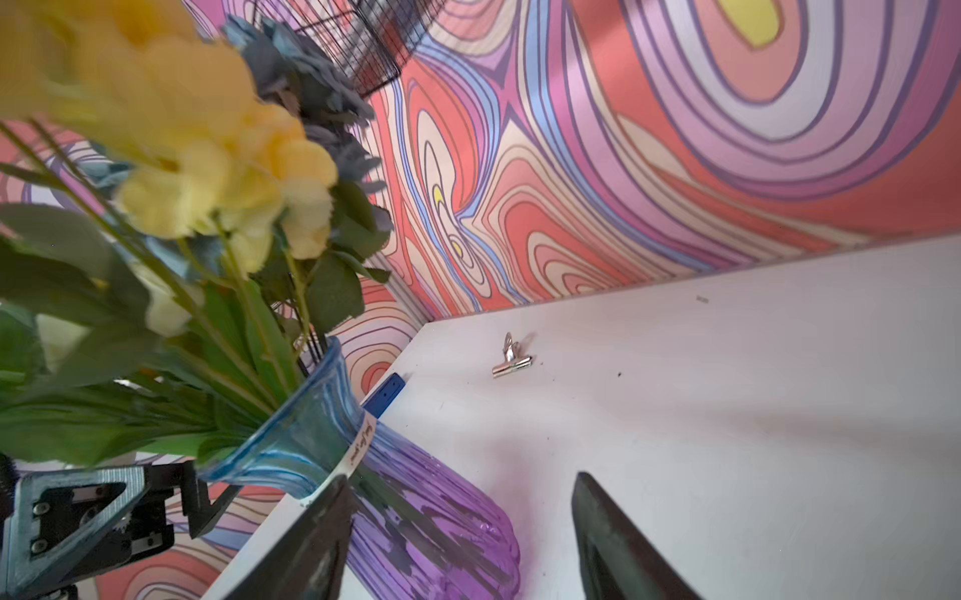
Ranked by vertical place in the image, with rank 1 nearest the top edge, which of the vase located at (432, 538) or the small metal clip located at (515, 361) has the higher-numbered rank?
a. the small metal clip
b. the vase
b. the vase
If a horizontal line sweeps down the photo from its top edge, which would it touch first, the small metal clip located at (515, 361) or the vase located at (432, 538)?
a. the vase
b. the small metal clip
b. the small metal clip
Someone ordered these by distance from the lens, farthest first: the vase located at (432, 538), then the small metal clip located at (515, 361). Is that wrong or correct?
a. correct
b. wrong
b. wrong
